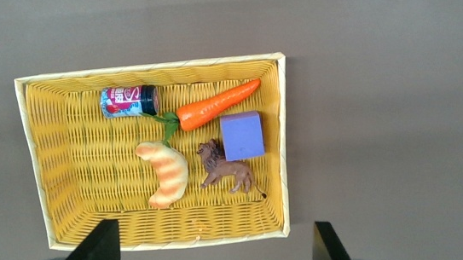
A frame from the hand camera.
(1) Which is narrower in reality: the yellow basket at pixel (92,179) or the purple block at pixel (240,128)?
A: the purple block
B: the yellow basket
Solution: A
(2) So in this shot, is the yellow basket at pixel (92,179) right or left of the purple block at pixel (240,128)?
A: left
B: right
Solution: A
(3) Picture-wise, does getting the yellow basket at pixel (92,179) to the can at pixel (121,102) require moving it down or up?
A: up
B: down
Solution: A
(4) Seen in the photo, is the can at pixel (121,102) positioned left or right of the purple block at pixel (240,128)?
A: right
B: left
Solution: B
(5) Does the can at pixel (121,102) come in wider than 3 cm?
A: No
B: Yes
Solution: B
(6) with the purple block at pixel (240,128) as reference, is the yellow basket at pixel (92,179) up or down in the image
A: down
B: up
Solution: A
